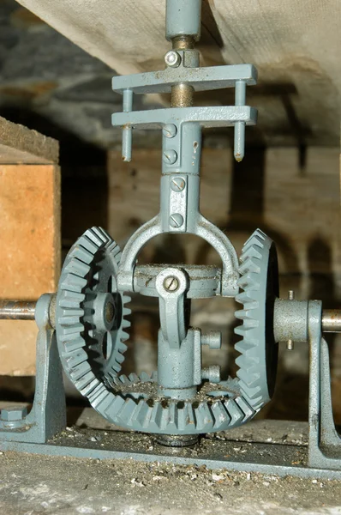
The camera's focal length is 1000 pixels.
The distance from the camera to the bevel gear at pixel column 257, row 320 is 772 mm.
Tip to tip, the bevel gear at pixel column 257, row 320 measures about 141 mm.
